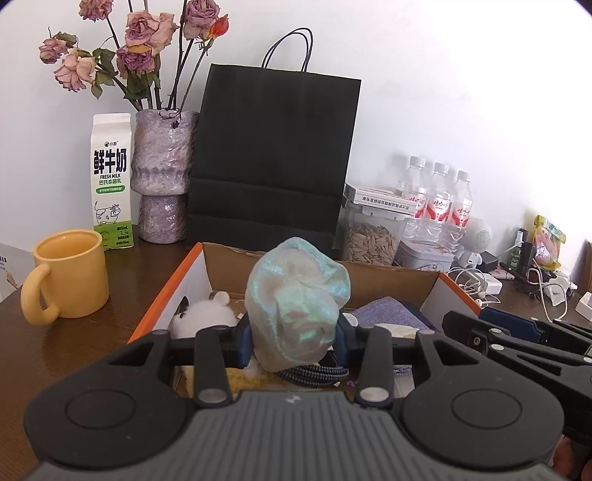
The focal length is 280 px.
| the spot at pixel (380, 78) observed depth | 471 mm |
| the spot at pixel (302, 168) depth from viewpoint | 429 mm |
| distance camera to the spot at pixel (208, 255) | 327 mm |
